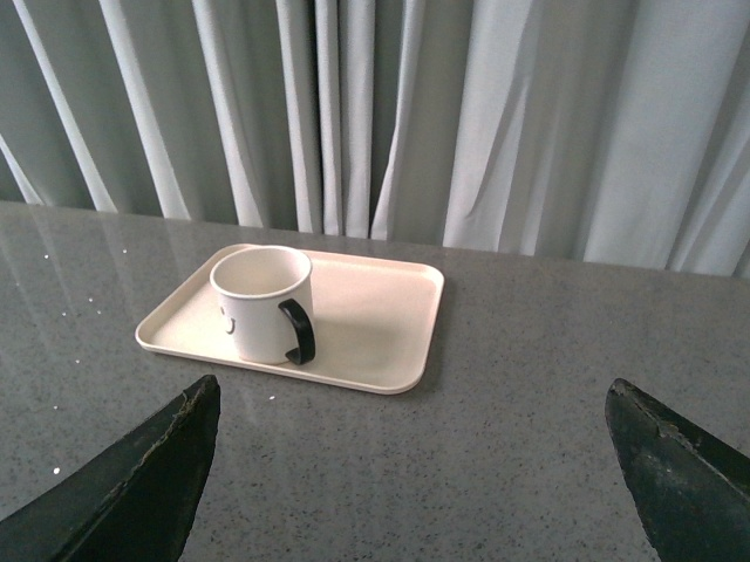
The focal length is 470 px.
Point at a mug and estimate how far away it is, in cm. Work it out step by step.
Location: (261, 283)
Endpoints: (260, 247), (264, 362)
Size in pixels = sqrt((264 - 260)**2 + (362 - 247)**2) = 115 px
Actual size ~ 11.7 cm
Distance = focal length * actual size / size in pixels = 470 * 11.7 / 115 = 47.8 cm
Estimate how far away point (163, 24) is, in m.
0.615
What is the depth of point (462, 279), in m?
0.596
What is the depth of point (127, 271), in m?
0.619
